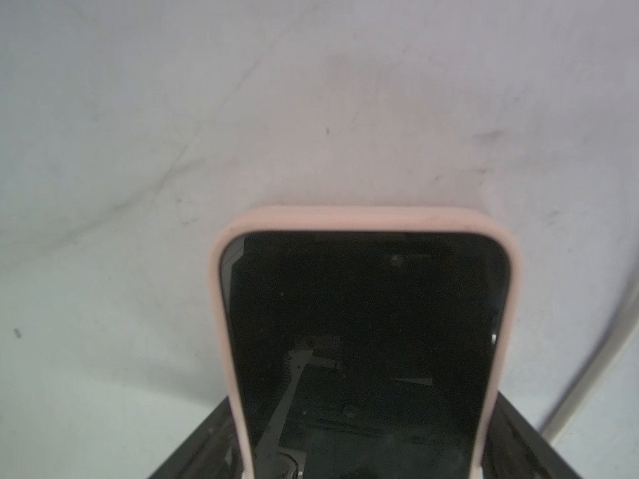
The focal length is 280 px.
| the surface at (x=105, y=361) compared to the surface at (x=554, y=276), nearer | the surface at (x=554, y=276) |
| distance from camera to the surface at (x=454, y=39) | 2.1 inches |
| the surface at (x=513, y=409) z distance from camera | 2.9 inches |
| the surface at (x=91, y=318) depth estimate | 3.5 inches |
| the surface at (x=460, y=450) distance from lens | 3.0 inches |
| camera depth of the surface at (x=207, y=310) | 3.3 inches |
